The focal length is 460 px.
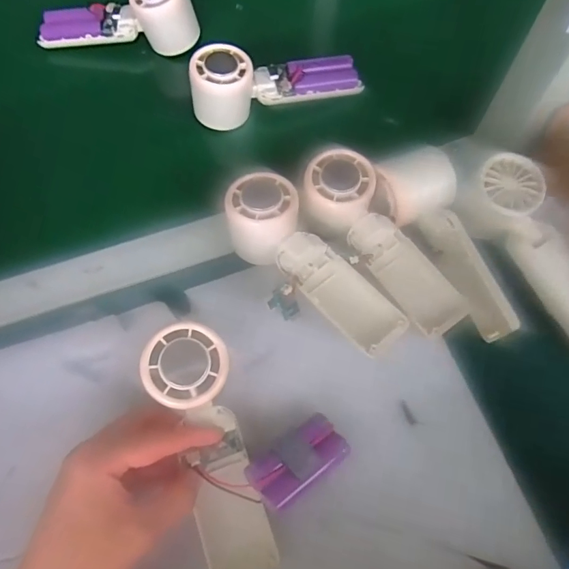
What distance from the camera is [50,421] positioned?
1.099 feet

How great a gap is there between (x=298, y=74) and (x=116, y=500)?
1.246 ft

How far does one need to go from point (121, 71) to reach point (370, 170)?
339 mm

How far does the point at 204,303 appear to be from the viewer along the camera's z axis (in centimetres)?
36.9

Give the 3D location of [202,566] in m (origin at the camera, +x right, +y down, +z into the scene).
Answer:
(-0.052, 0.179, 0.291)

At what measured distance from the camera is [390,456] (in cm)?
32.4

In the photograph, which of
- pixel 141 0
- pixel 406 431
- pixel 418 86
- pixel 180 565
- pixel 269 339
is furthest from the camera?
pixel 418 86

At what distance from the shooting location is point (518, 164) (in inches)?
13.95

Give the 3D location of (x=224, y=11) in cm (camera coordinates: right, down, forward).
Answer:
(-6.6, -29.6, 50.0)

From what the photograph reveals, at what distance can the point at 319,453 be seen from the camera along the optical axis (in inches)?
12.04

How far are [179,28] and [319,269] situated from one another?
0.302 metres

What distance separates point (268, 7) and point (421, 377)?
1.520 feet

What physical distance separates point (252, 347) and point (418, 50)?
46.6 cm

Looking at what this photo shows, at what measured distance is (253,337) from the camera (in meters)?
0.362

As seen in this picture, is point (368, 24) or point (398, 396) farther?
point (368, 24)

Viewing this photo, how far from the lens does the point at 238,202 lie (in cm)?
34.9

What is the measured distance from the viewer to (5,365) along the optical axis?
344mm

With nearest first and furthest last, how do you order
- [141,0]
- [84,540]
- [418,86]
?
[84,540] → [141,0] → [418,86]

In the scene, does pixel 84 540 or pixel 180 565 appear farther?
pixel 180 565

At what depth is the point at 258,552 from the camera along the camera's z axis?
298 mm

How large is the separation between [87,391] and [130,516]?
114 mm

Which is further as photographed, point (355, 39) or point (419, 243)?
point (355, 39)

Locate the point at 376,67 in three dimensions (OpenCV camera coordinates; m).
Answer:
(0.122, -0.289, 0.613)
